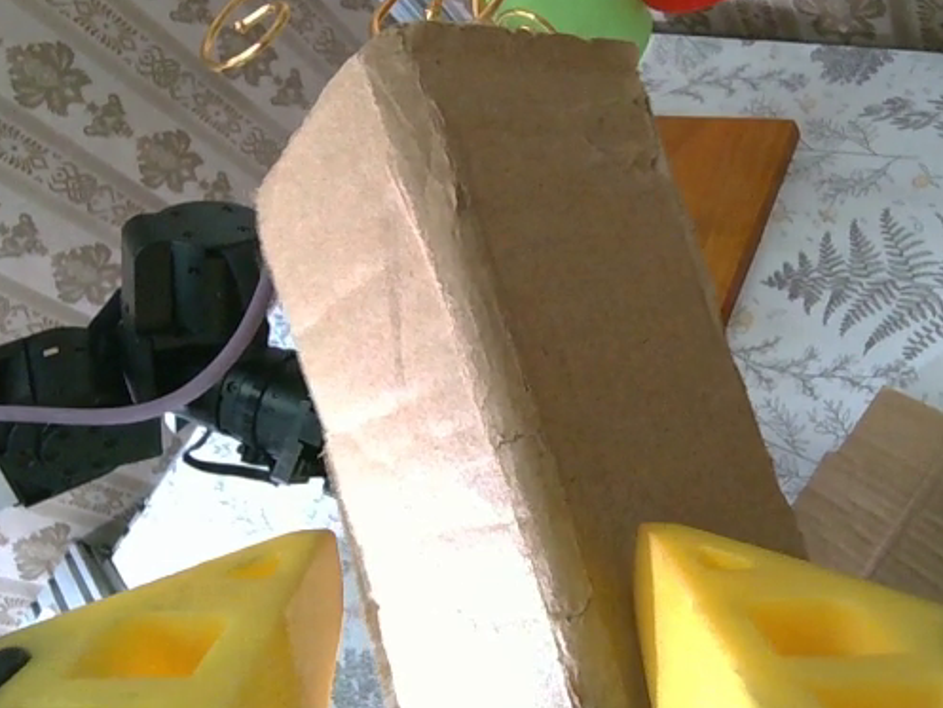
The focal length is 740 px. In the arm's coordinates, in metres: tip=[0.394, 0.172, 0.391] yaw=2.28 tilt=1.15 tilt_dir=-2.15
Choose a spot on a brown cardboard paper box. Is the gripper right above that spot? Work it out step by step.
Brown cardboard paper box: at (482, 259)
Spot straight below the gripper: (493, 563)
Gap right in the image ≈ 0.009 m
Gap up in the image ≈ 0.034 m
Image right, in the arm's axes = (cos(yaw), sin(yaw)) = (cos(2.28), sin(2.28)) = (-0.651, 0.759)
Image up, in the arm's axes = (-sin(yaw), cos(yaw)) = (-0.759, -0.651)
Move = gap right · image right + gap up · image up = 0.009 · (-0.651, 0.759) + 0.034 · (-0.759, -0.651) = (-0.032, -0.015) m
Goal = tip + move = (0.394, 0.172) + (-0.032, -0.015) = (0.362, 0.157) m
Distance to move = √((-0.032)² + (-0.015)²) = 0.035 m
Lined up (within 0.02 m)? 0.035 ≥ 0.02, so no
